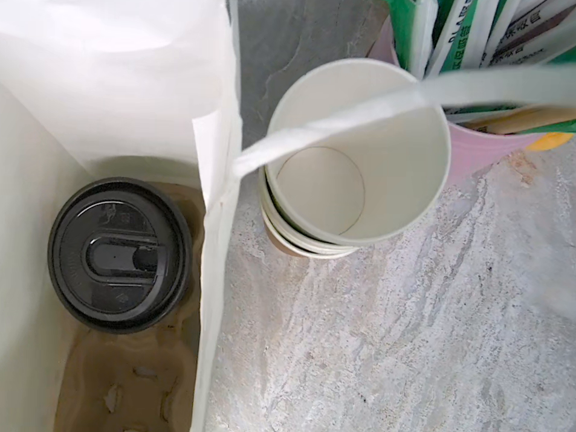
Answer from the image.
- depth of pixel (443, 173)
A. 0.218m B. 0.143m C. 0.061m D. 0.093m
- A
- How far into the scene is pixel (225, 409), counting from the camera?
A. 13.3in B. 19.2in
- A
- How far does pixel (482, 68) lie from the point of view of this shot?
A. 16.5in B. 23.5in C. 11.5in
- C
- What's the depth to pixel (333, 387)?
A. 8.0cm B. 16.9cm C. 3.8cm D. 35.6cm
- D
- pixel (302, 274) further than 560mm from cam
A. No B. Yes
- A
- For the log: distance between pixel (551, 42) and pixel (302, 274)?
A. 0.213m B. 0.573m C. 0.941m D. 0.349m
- A
